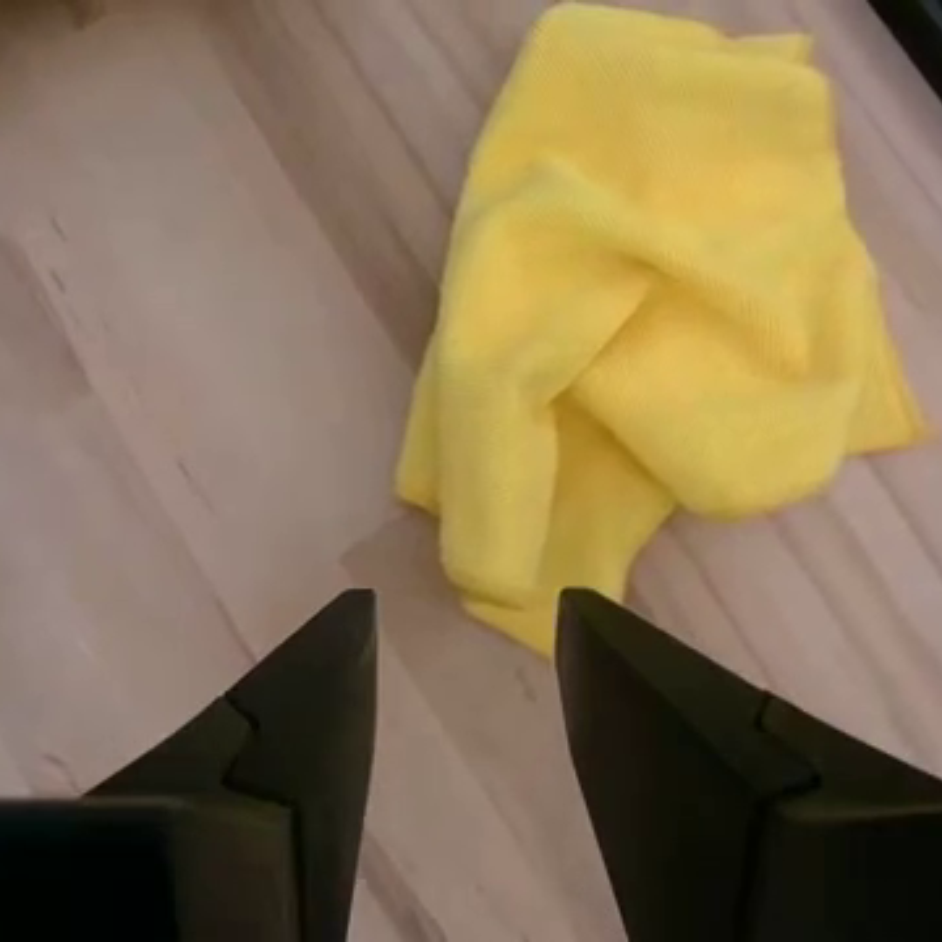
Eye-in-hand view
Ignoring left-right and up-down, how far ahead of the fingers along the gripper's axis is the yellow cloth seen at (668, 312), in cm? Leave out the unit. 22.5
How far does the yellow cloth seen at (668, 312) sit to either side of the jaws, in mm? right: 91
